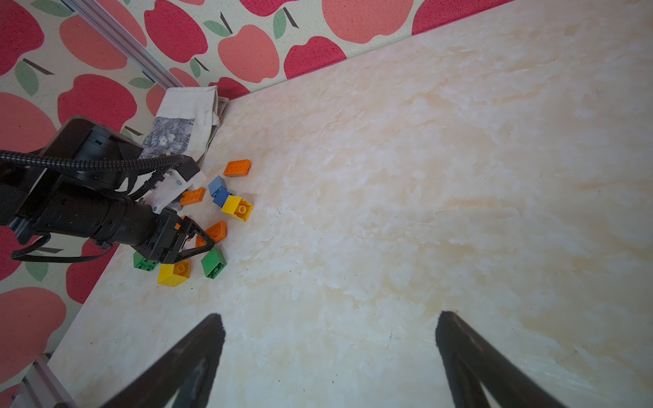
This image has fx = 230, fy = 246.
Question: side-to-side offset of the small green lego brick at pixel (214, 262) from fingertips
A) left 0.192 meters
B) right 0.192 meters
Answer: A

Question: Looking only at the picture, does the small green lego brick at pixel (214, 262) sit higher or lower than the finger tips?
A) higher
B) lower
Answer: A

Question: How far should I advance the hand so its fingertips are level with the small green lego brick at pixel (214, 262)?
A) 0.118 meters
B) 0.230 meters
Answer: B

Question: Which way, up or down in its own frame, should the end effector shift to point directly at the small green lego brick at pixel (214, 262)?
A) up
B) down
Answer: B

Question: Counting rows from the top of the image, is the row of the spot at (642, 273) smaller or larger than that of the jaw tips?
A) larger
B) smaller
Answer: B

